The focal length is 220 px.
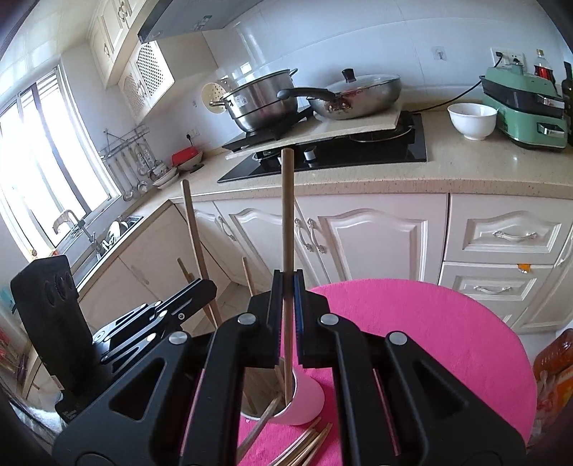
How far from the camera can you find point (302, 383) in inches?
7.07

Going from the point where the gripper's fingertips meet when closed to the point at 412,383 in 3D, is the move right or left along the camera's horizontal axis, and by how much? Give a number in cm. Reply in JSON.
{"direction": "right", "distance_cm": 3.5}

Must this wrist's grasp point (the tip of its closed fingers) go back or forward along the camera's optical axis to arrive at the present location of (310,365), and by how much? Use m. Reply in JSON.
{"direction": "back", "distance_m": 0.064}

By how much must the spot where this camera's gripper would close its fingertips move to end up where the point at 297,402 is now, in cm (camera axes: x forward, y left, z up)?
(3.0, -0.8, -13.8)

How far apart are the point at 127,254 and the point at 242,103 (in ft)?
2.883

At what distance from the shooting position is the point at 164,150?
4.896 ft

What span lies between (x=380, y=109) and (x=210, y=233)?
94.7cm

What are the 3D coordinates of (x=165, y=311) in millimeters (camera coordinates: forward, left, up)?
(126, 85, -63)

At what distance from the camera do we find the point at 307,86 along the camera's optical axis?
35.46 inches

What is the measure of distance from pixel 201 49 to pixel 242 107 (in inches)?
27.17

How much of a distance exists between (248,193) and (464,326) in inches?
25.79

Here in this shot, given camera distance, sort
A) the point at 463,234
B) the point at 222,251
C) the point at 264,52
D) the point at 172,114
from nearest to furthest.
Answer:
the point at 463,234 → the point at 264,52 → the point at 222,251 → the point at 172,114

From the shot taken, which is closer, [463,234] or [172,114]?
[463,234]

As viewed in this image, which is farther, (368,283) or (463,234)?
(463,234)

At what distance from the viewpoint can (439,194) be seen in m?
0.380

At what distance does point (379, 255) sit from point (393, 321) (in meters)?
0.337

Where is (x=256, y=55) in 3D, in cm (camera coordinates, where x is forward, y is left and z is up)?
(88.5, 16.4, 84.8)

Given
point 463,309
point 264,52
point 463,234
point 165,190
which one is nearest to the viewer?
point 463,309

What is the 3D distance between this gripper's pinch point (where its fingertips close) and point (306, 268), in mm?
737

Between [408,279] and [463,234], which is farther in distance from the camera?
[408,279]

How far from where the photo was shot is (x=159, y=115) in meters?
1.408

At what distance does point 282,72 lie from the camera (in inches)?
26.01

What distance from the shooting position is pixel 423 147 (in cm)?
45.5

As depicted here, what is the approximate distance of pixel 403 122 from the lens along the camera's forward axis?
587 millimetres

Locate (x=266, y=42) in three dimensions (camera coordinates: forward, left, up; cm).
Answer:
(81.4, 10.4, 87.3)

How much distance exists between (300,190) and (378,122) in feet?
0.911

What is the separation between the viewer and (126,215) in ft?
4.192
